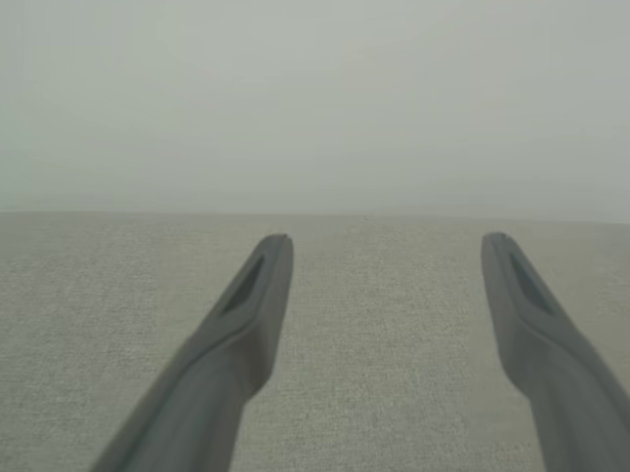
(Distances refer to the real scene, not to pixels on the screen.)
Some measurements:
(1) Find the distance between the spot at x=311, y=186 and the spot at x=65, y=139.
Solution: 304 mm
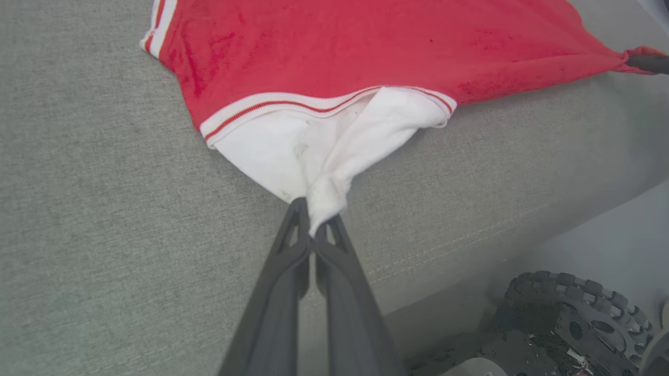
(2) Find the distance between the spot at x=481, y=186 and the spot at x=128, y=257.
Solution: 239 mm
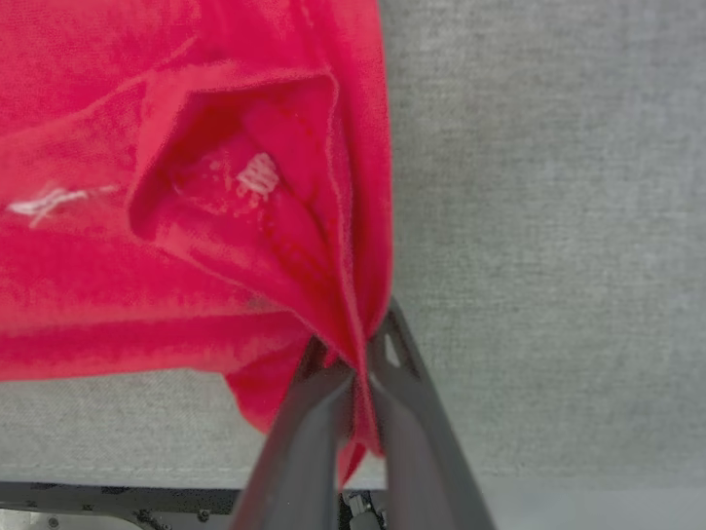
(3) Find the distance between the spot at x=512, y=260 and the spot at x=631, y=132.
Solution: 42 mm
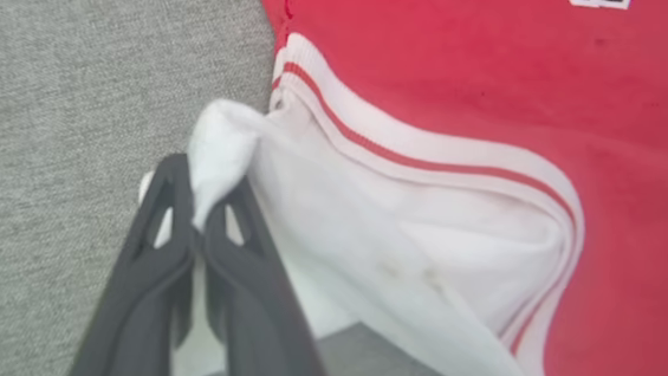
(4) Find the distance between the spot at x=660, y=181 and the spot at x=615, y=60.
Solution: 39 mm
